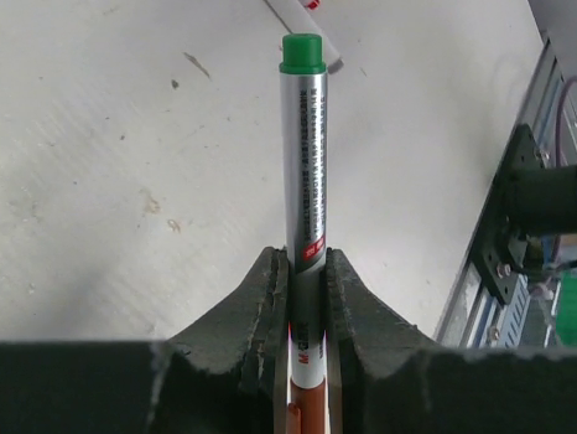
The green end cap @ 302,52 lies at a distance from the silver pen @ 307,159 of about 0.024 meters.
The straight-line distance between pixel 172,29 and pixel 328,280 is 0.146 meters.
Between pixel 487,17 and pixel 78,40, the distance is 0.415 meters.
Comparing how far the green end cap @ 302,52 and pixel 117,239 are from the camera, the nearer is the green end cap @ 302,52.
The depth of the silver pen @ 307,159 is 0.113 meters.
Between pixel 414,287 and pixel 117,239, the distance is 0.205 meters.
